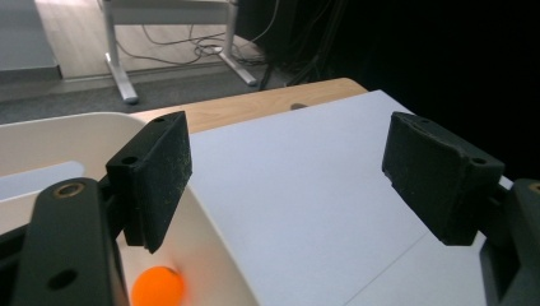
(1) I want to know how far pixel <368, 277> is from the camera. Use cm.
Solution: 31.4 cm
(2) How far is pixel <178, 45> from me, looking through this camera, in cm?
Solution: 213.0 cm
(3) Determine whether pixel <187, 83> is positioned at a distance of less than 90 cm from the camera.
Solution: nope
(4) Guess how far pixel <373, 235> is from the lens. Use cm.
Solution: 36.0 cm
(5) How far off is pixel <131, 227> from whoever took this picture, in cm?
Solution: 7.7 cm
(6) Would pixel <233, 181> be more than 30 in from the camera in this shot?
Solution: nope
